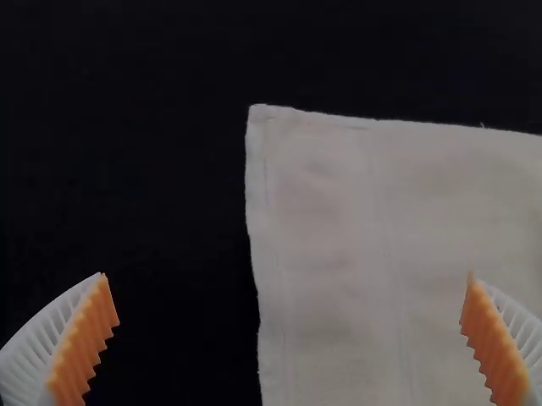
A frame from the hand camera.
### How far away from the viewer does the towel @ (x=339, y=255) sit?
The depth is 0.271m.

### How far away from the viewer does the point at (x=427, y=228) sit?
The depth is 0.296m.

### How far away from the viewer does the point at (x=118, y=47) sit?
The depth is 0.318m.

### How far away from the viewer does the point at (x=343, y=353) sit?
The depth is 0.241m.

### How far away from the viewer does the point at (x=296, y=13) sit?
The depth is 0.380m.

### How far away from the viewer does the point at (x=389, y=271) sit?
The depth is 0.272m.

